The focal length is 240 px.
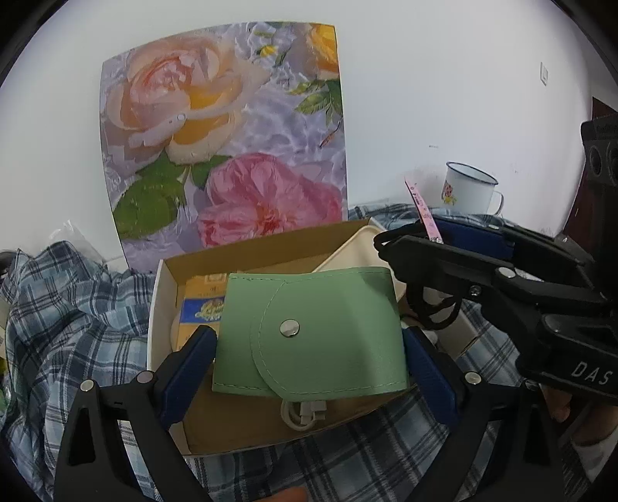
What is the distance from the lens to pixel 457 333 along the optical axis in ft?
0.55

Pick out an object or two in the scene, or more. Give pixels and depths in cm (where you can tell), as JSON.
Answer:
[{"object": "blue-and-yellow packet", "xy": [203, 309], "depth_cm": 16.8}, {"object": "white cable", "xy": [303, 415]}, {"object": "floral board", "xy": [224, 135], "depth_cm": 22.1}, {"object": "enamel mug", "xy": [466, 189], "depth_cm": 32.5}, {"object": "open cardboard box", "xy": [169, 278], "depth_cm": 21.2}, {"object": "pale green snap pouch", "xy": [309, 324], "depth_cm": 11.5}]

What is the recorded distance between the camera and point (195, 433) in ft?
0.41

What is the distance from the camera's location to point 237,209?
0.26m

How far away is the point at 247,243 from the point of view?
235mm

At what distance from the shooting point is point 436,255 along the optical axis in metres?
0.09

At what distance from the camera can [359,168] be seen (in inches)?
14.67

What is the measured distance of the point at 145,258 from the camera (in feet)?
0.80

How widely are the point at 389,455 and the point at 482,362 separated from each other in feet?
0.41

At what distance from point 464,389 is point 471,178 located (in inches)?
14.51

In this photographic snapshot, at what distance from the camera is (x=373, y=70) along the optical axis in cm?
27.0

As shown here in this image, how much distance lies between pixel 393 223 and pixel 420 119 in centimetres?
24.4

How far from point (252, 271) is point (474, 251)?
0.21m

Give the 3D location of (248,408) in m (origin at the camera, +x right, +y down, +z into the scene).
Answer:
(-0.045, 0.109, 0.146)

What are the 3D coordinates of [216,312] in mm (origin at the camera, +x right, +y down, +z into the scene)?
(-69, 39, 166)

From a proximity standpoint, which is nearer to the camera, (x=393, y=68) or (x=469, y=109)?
(x=393, y=68)

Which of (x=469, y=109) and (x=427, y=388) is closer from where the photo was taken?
(x=427, y=388)

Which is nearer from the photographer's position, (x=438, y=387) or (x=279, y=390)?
(x=438, y=387)
